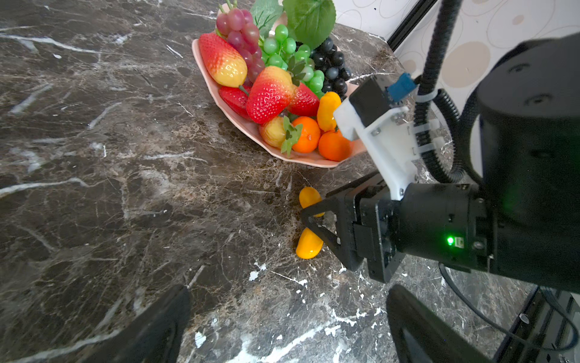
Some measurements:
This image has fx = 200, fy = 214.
[request] Depth check: which is nearer the camera, the spot at (496, 204) or the spot at (71, 258)?
[reply] the spot at (496, 204)
[request] From where the camera sits, does the spot at (493, 330) lie nearer than the spot at (350, 332)? Reply YES or NO.
[reply] NO
[request] Let me know the depth of the spot at (171, 331). Use inches. No need to be exact.
[reply] approx. 3 inches
[request] From the camera's point of view, which is nearer: the spot at (447, 85) or the spot at (523, 63)?
[reply] the spot at (523, 63)
[request] How far are the spot at (496, 204) and the spot at (523, 63) from each other, in inches? No need to be exact.
[reply] approx. 3 inches
[request] How much is the distance from the spot at (447, 85) to the spot at (350, 332), in inches? No need to be exact.
[reply] approx. 27 inches
